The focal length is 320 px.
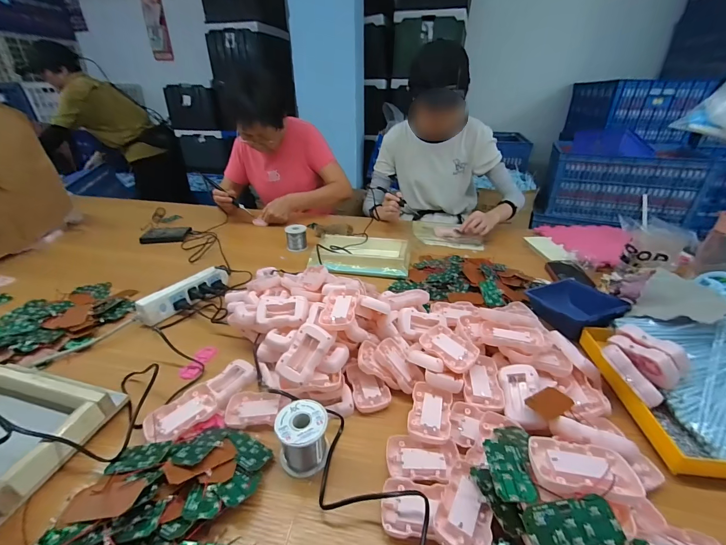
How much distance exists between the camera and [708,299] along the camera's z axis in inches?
19.86

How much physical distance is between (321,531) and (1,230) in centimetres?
113.3

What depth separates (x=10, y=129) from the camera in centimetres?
91.1

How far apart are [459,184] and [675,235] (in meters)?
0.603

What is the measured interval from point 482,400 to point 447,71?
79.8 cm

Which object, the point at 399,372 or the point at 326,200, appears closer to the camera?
the point at 399,372

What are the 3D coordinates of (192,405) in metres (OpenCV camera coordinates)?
(-0.239, 0.187, 0.450)

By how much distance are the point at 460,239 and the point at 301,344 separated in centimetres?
70.6

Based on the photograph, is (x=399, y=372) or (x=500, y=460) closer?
(x=500, y=460)

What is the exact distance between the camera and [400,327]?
54.5 cm

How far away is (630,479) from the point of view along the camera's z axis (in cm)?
30.0

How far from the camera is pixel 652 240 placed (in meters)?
0.712

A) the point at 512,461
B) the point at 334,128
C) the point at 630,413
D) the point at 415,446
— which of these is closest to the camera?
the point at 512,461

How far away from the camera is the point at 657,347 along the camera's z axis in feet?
1.493

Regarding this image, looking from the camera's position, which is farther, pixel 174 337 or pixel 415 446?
pixel 174 337

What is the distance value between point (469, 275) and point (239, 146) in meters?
0.987

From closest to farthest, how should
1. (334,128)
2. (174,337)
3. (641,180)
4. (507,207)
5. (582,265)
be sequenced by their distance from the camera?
(174,337)
(582,265)
(507,207)
(641,180)
(334,128)

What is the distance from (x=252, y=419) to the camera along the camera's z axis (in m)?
0.440

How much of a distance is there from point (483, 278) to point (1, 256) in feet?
4.122

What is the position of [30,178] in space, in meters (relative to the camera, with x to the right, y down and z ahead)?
(-0.937, -0.264, 0.907)

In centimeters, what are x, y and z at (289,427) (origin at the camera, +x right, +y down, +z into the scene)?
(-8.7, 18.2, 37.8)

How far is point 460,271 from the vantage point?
773 mm

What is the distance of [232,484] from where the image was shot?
1.191 feet
